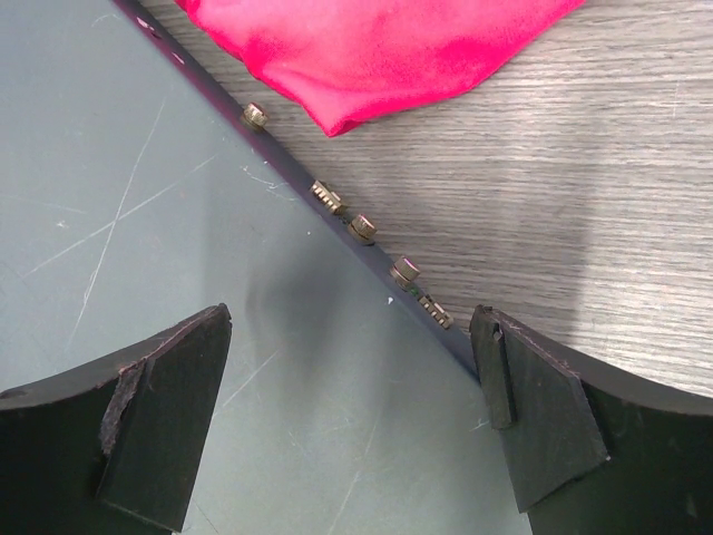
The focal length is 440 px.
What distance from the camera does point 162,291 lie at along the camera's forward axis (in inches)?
7.13

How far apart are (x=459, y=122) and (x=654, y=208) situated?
3.09 inches

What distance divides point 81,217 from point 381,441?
159mm

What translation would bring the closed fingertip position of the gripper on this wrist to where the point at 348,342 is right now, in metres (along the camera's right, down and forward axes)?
(-0.001, 0.010, 0.013)

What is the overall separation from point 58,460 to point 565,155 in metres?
0.174

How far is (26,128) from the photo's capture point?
19.7 centimetres

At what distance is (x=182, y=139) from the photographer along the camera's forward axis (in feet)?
0.559

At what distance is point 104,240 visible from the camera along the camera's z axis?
0.187m

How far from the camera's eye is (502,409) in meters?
0.120

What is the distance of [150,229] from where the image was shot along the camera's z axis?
0.586 feet

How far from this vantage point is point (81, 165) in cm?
18.8

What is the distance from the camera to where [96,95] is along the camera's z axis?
0.183 m

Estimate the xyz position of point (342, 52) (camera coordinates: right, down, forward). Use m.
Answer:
(-0.006, -0.084, 0.171)

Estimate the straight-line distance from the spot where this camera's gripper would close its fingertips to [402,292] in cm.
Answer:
2.4

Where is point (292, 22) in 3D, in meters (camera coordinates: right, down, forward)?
(-0.026, -0.097, 0.173)

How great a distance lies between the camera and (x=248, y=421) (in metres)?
0.175

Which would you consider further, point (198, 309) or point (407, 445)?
point (198, 309)

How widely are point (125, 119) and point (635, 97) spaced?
0.647 ft

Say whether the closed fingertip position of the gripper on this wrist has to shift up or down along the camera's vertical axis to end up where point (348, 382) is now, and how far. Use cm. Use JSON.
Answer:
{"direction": "down", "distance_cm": 2.5}

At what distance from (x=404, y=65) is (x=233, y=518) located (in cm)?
19.4

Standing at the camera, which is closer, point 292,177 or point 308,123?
point 292,177

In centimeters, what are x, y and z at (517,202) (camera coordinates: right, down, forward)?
(6.3, -2.5, 17.1)

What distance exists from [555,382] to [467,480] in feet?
0.249

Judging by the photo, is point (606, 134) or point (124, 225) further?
point (124, 225)

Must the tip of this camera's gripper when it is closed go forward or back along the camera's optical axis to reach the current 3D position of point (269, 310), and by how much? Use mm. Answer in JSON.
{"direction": "forward", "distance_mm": 22}
